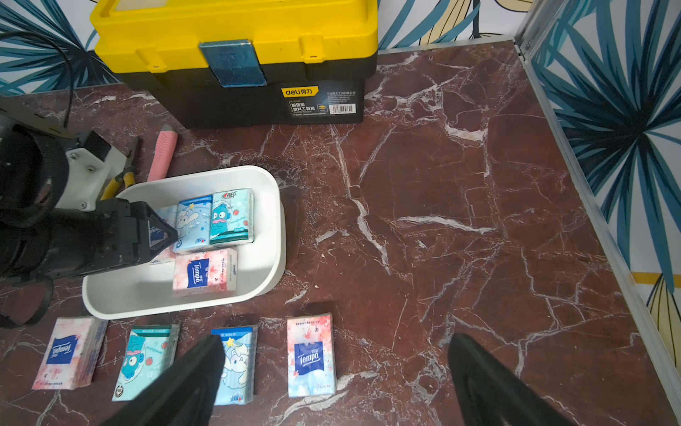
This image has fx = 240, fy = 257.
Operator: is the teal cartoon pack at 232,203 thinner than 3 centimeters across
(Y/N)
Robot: N
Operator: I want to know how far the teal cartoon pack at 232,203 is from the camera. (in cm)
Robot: 34.6 centimeters
